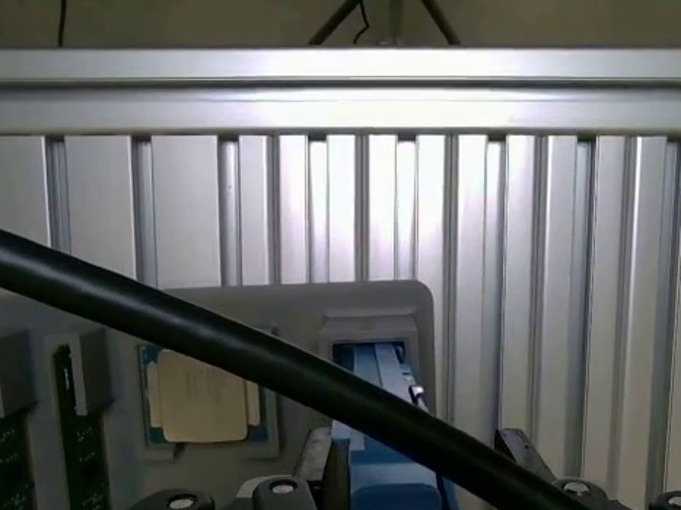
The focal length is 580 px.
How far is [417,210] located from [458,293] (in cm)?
4.2

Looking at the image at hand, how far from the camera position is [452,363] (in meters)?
0.260

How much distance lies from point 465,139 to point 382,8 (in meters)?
0.772

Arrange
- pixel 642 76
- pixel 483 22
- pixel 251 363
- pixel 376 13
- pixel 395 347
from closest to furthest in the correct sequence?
pixel 251 363, pixel 395 347, pixel 642 76, pixel 376 13, pixel 483 22

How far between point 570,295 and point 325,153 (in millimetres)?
129

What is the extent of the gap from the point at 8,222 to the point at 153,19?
96.6 centimetres

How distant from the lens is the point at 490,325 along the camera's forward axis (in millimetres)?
260

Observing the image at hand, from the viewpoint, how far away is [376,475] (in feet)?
0.334

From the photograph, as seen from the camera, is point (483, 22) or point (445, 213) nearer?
point (445, 213)

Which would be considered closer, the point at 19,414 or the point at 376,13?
the point at 19,414

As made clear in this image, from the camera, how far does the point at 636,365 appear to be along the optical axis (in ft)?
0.839

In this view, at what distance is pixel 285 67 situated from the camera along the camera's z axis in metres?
0.260

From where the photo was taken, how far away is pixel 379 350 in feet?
0.668

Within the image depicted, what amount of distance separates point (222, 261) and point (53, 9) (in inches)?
42.76

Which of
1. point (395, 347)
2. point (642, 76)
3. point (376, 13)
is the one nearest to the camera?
point (395, 347)

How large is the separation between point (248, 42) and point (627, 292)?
99.4cm

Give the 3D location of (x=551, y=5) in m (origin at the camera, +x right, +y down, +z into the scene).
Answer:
(0.401, -0.473, 1.093)

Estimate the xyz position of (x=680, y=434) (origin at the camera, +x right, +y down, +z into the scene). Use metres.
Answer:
(0.160, 0.085, 0.255)

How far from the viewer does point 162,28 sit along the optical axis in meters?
1.116

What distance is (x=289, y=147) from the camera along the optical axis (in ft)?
0.864

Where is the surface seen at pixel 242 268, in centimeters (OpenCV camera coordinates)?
(-4.4, 0.7, 26.5)

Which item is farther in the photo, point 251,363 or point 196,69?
point 196,69

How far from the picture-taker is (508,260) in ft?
0.846
